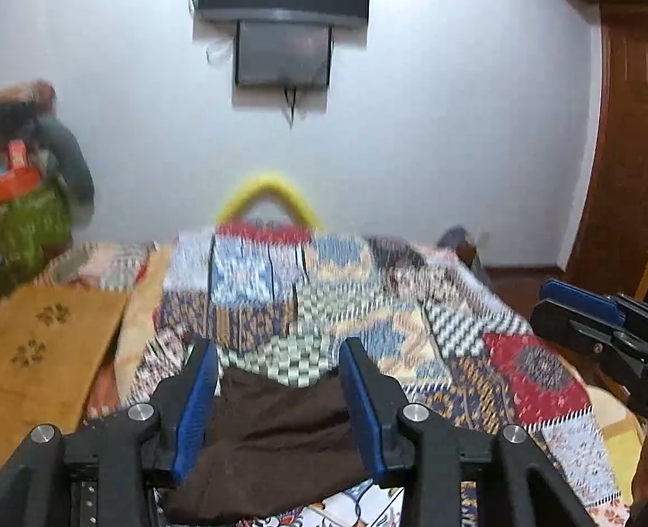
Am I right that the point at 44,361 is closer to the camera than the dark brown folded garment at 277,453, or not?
No
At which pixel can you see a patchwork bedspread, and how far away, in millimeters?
472,348, 525 mm
